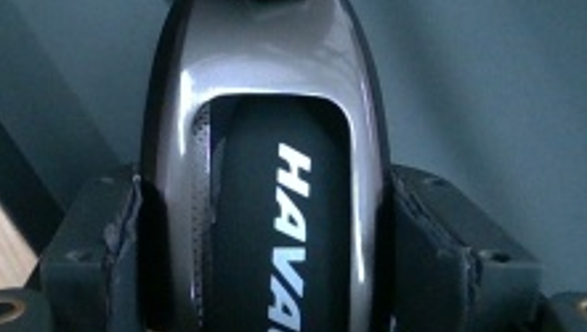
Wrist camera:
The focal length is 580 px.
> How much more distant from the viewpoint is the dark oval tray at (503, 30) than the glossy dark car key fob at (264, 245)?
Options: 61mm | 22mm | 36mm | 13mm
61mm
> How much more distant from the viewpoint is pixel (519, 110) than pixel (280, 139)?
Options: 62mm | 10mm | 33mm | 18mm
62mm
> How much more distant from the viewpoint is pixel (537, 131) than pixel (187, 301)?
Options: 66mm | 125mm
66mm
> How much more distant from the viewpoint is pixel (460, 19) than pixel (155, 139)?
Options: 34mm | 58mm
58mm
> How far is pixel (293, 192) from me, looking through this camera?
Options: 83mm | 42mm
83mm
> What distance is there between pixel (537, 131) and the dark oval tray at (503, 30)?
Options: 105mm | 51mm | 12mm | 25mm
25mm
